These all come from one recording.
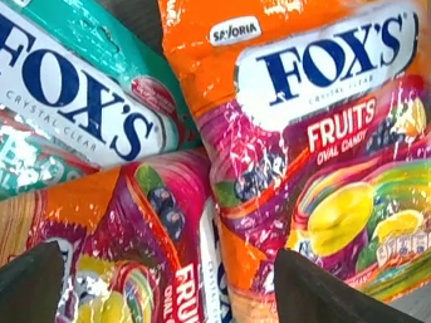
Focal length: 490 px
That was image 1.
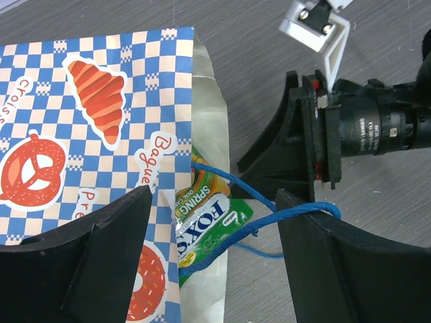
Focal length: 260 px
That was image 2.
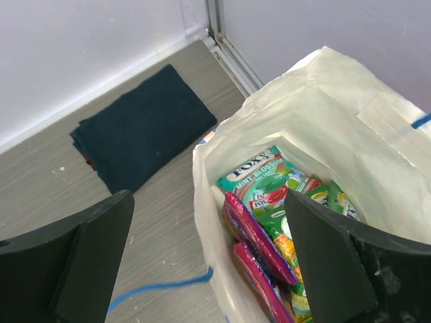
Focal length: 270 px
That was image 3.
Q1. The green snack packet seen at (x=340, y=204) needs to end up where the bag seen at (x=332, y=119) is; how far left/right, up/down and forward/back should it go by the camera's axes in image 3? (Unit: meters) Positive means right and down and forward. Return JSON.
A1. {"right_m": -0.042, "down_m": -0.112, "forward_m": -0.067}

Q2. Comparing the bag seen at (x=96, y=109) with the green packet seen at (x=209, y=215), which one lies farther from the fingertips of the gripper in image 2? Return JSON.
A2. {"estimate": "green packet"}

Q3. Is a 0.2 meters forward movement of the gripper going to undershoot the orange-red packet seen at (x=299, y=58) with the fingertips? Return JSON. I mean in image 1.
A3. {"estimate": false}

